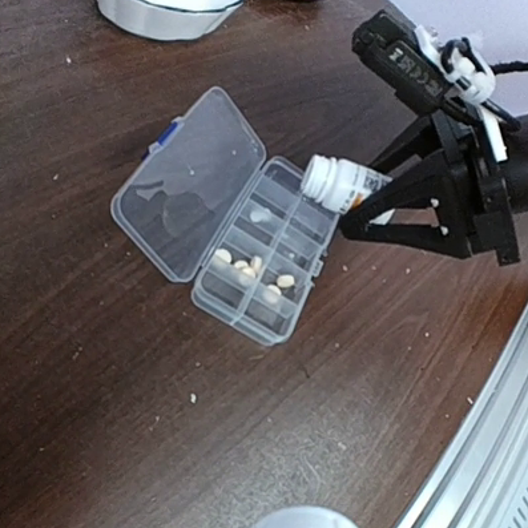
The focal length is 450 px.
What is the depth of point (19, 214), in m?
0.224
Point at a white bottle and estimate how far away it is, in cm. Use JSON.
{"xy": [334, 182], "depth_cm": 25.3}
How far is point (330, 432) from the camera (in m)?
0.281
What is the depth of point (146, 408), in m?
0.231
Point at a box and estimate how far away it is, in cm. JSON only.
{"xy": [204, 194], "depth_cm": 26.8}
